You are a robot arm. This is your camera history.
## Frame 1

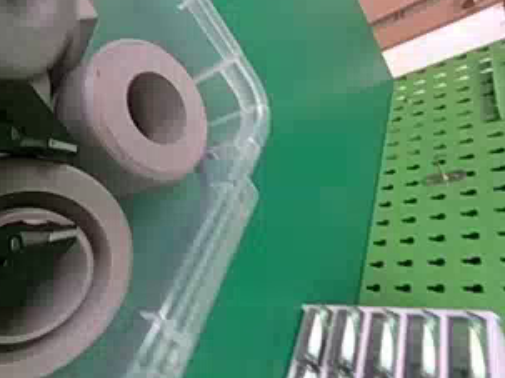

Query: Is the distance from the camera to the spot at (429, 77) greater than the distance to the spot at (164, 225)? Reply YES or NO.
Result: YES
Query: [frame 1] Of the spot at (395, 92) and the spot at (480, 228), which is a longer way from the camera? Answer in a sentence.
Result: The spot at (395, 92), it's more distant.
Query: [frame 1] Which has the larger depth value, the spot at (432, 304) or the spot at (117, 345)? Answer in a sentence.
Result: The spot at (432, 304) is further.
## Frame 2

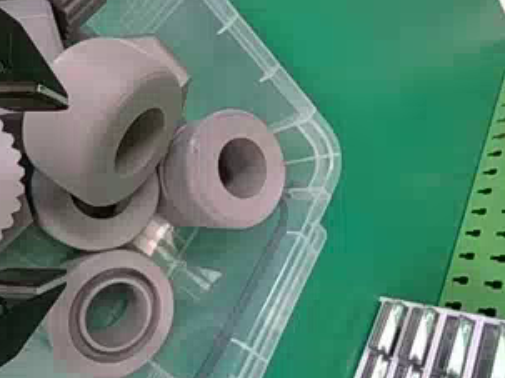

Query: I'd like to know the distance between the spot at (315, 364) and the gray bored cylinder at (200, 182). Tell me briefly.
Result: Straight line: 33.2 cm.
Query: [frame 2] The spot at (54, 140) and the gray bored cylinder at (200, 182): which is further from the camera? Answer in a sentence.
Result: The gray bored cylinder at (200, 182) is more distant.
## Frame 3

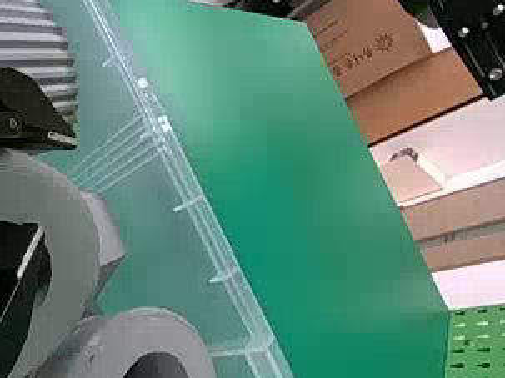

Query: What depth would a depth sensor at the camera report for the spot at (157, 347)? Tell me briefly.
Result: Around 19.3 cm.
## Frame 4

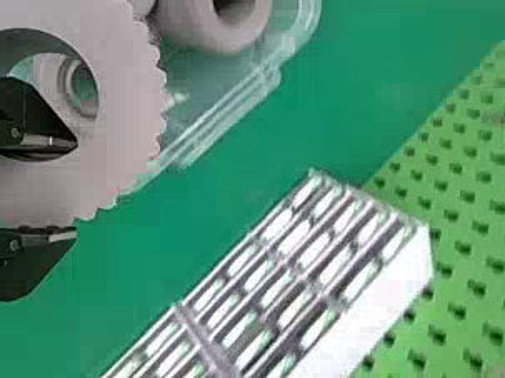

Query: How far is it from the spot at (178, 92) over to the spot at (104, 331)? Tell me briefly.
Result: 37.7 cm
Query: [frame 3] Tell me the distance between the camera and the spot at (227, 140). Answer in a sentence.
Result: The depth is 51.9 cm.
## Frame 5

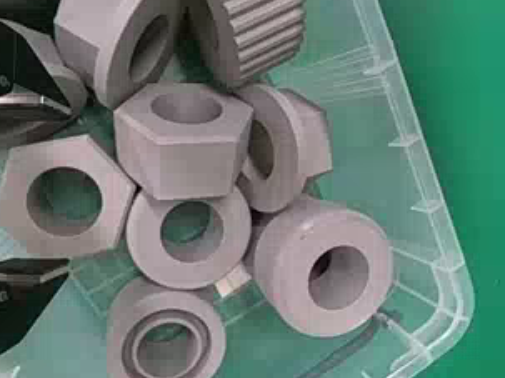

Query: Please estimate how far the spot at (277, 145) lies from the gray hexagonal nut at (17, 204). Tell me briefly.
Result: Approximately 18.3 cm.
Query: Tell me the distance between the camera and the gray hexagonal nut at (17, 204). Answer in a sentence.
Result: Its depth is about 22.9 cm.
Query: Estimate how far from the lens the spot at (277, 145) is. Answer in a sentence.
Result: The camera is 25.8 cm from the spot at (277, 145).
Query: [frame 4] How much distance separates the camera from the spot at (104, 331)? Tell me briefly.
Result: Roughly 52.1 cm from the viewpoint.
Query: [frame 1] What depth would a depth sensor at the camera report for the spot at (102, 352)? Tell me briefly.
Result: Roughly 17.5 cm from the viewpoint.
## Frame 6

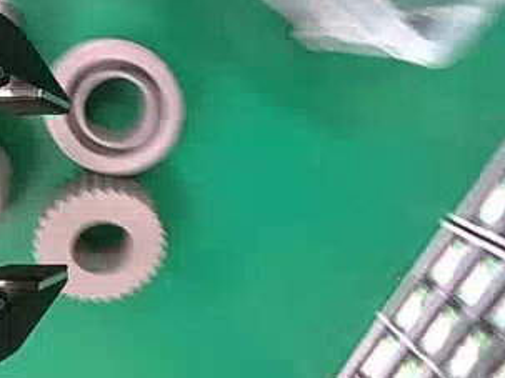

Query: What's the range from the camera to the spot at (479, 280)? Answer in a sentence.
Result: The depth is 46.0 cm.
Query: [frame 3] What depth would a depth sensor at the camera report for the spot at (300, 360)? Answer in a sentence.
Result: It's 46.3 cm away.
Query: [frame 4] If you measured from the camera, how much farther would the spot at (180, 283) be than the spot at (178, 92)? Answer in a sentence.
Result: I'd say 19.6 cm.
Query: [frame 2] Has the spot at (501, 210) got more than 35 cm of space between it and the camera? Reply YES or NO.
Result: YES
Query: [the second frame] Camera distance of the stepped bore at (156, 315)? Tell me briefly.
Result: Somewhere near 29.5 cm.
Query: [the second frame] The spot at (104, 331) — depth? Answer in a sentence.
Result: The camera is 30.1 cm from the spot at (104, 331).
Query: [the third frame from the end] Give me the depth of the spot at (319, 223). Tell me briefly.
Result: Maybe 57.7 cm.
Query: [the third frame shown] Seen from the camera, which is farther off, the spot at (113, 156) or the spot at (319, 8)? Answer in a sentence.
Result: I'd go with the spot at (319, 8).
